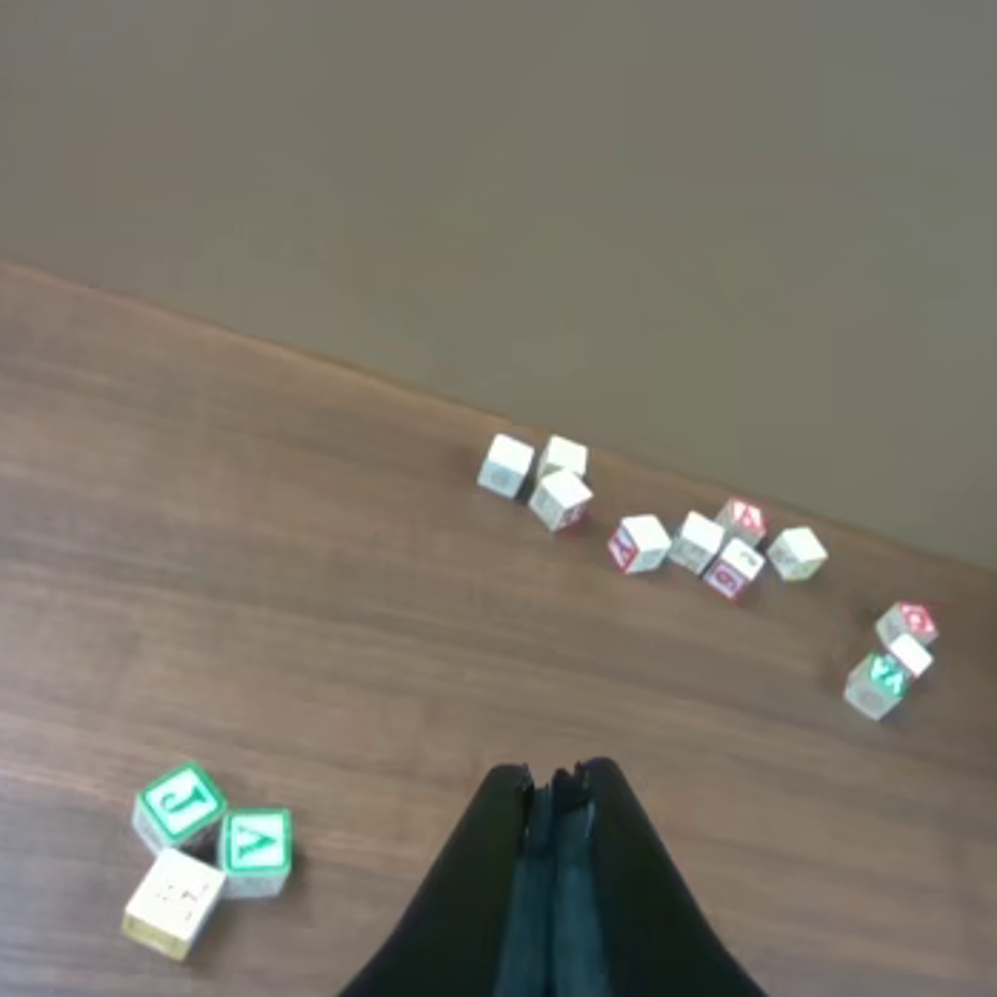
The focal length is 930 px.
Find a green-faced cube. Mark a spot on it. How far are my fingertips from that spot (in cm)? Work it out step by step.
Where the fingertips would meet: pixel (550, 813), depth ≈ 9.5 cm
Green-faced cube: pixel (178, 809), depth ≈ 42.3 cm
Ahead = object depth − fingertip depth = 42.3 − 9.5 = 32.8 cm
Right of the fingertips ≈ -17.4 cm
Down from the fingertips ≈ 11.5 cm
Total distance = √(ahead² + right² + down²) = √(32.8² + (-17.4)² + 11.5²) = 38.9 cm
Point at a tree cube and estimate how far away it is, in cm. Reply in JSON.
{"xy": [795, 552], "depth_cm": 73.1}
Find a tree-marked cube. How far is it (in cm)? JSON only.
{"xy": [509, 455], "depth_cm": 67.5}
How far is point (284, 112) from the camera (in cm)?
59.7
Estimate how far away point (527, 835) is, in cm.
8.1
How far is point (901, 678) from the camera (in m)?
0.670
